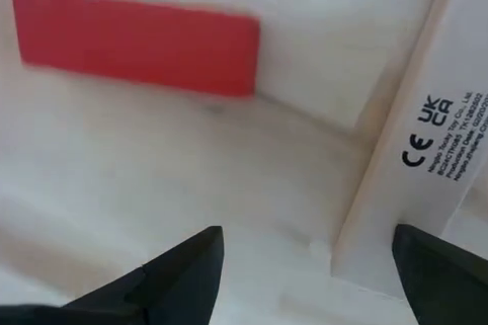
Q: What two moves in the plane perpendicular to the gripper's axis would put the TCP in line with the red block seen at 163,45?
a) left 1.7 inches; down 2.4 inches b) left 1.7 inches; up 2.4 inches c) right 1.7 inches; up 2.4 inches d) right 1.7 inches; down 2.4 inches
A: b)
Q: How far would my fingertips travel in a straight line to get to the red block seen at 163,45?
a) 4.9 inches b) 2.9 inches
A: b)
